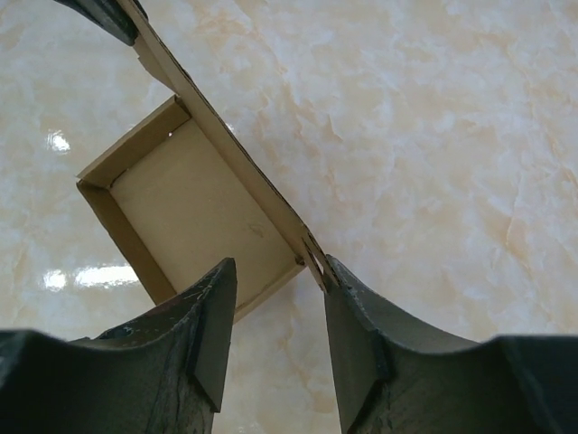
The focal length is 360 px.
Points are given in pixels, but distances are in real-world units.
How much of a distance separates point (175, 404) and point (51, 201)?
0.830ft

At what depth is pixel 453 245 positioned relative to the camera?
29.5cm

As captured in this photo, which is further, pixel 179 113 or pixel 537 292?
pixel 537 292

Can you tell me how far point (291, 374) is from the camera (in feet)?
0.84

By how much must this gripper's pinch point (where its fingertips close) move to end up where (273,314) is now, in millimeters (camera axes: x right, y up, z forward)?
(-8, -50, 116)

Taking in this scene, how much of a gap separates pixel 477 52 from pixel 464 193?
0.15m

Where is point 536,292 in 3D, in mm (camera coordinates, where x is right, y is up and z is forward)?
(209, -61, 295)

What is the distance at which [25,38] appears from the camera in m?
0.29

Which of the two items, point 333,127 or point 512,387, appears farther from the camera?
point 333,127

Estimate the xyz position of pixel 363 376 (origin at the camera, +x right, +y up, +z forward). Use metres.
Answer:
(0.018, -0.037, 0.084)

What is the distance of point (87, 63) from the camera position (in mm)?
290

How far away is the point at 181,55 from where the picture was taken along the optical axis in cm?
30.3

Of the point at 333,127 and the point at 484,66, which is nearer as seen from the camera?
the point at 333,127

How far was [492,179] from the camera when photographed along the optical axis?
0.31 m

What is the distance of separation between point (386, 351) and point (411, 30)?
1.167ft

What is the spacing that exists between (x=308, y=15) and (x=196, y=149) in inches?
7.27

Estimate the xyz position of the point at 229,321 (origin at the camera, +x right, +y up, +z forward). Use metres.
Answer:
(-0.023, -0.039, 0.138)

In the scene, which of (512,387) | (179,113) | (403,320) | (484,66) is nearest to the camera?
(512,387)

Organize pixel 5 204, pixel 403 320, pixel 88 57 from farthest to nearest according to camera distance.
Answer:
pixel 88 57 → pixel 5 204 → pixel 403 320

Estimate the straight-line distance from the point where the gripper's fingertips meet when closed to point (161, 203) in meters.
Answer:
0.13

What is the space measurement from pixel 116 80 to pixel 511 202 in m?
0.35

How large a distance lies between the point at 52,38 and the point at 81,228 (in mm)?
166

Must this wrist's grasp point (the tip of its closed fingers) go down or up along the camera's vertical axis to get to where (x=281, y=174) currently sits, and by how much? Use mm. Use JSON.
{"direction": "up", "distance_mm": 57}

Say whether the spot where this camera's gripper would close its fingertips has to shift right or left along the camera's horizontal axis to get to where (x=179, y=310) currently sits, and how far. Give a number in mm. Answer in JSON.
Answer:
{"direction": "left", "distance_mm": 25}

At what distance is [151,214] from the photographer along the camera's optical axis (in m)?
0.24

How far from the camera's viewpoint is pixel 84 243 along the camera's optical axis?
260mm

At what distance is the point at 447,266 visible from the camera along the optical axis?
11.42 inches
